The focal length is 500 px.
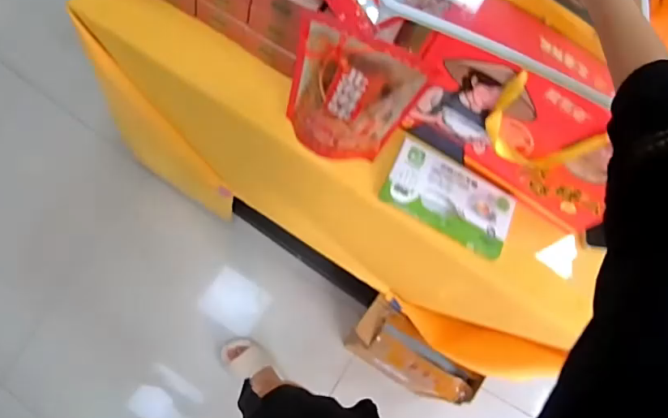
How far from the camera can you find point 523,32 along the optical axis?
22.17 inches

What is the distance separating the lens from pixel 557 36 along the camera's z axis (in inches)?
22.19

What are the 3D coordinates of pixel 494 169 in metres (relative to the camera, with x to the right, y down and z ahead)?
(0.256, -0.062, 0.771)

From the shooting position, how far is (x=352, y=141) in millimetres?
724

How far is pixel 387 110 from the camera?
2.169ft

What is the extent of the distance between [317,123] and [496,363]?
0.73 m

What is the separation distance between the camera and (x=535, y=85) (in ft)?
1.93

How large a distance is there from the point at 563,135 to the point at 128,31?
28.37 inches

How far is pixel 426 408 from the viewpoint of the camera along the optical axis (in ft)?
3.67

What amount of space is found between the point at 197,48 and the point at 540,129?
56.1cm

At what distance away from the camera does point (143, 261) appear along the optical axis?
1361mm

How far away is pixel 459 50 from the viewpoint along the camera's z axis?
2.031 ft

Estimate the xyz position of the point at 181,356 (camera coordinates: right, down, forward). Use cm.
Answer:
(-40.7, 40.1, 127.0)

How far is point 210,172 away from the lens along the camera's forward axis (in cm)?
113.4

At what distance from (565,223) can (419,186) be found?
0.883 feet

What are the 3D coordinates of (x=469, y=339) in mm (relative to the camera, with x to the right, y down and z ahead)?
(311, 298, 1090)
